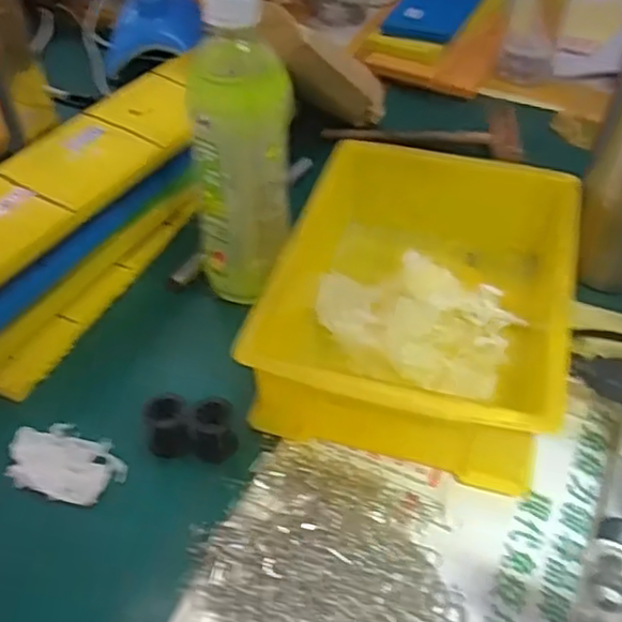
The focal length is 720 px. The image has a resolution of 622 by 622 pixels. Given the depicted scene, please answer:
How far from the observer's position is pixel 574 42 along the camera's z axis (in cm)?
74.4

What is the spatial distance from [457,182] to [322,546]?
29.4 cm

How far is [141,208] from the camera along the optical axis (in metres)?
0.53

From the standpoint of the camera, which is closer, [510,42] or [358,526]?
[358,526]

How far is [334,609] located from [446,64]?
0.58 m

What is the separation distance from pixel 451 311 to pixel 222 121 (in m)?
0.20

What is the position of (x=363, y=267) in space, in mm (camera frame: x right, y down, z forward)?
(40, -33, 546)

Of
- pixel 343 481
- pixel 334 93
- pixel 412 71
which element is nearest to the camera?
pixel 343 481

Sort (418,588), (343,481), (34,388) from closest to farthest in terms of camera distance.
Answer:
(418,588) < (343,481) < (34,388)

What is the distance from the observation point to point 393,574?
37.9cm

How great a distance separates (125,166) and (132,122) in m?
0.05

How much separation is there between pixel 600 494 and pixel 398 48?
0.52 meters

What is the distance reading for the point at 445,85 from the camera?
0.76 meters

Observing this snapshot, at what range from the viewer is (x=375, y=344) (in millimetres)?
449

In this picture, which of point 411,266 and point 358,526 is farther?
point 411,266

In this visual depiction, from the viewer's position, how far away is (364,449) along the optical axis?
43.3cm

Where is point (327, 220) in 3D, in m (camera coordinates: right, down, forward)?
(0.012, -0.065, 0.516)

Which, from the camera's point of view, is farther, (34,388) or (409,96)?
(409,96)

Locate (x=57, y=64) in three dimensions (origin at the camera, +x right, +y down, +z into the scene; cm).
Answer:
(-29.5, -28.6, 82.9)

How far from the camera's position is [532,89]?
75.2 cm

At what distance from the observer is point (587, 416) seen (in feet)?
1.50

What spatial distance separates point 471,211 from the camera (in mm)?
547

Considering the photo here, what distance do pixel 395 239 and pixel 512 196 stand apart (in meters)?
0.09
